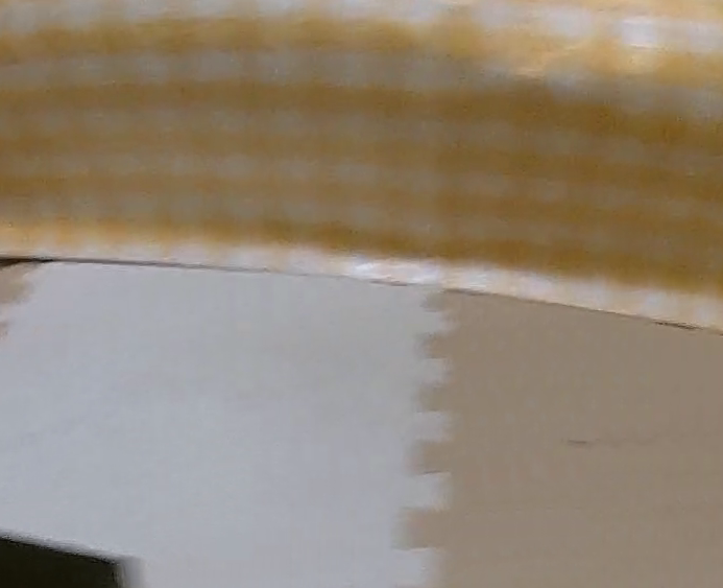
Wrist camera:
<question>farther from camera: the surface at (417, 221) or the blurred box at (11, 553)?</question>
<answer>the surface at (417, 221)</answer>
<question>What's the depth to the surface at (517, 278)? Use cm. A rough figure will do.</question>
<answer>around 51 centimeters</answer>
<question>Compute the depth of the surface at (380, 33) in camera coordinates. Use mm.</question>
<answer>around 406 millimeters</answer>
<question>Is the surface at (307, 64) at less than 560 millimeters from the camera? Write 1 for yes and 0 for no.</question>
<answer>1</answer>
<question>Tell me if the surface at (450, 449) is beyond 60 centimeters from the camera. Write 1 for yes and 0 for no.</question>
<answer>0</answer>
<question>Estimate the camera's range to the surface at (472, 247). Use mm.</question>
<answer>around 507 millimeters</answer>
